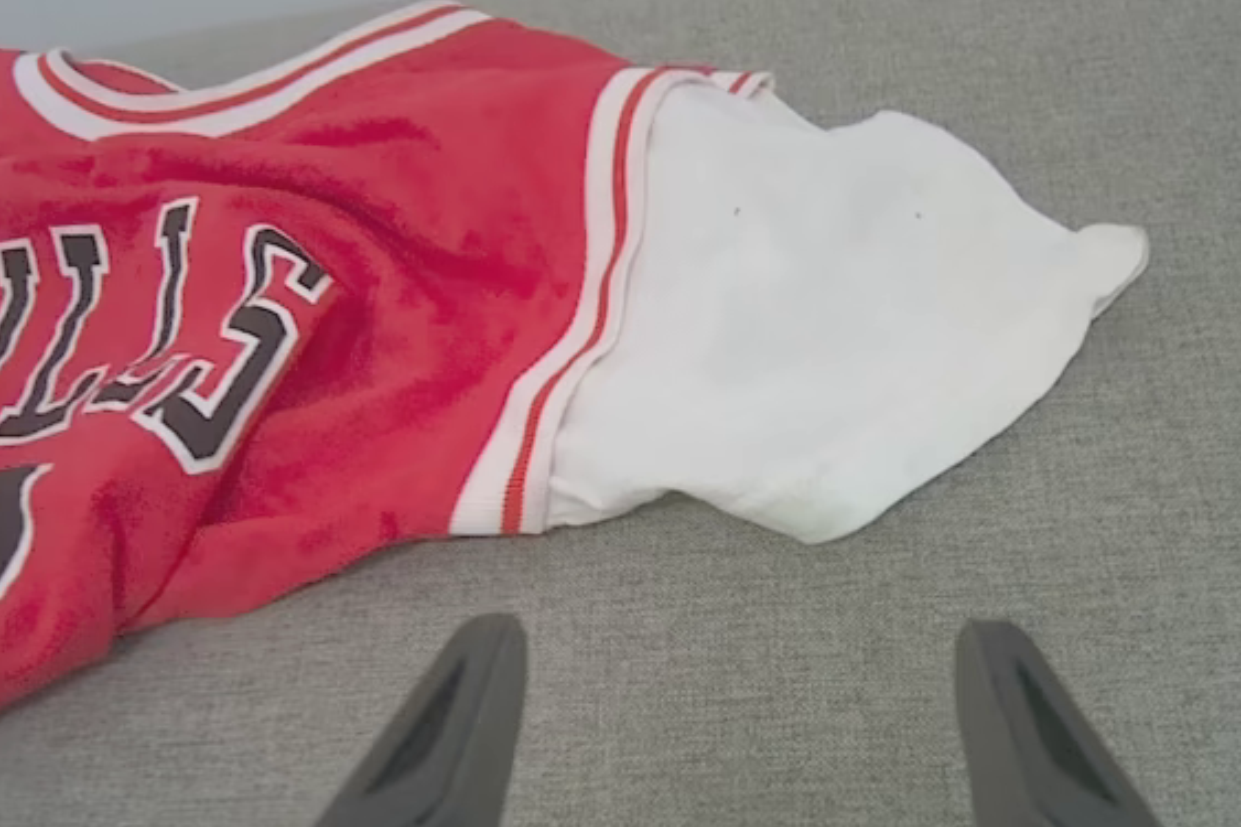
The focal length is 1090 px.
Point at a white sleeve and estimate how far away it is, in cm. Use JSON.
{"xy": [858, 312], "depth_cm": 22.6}
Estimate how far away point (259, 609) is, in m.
0.222
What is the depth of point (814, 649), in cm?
20.3
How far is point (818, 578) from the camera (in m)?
0.211
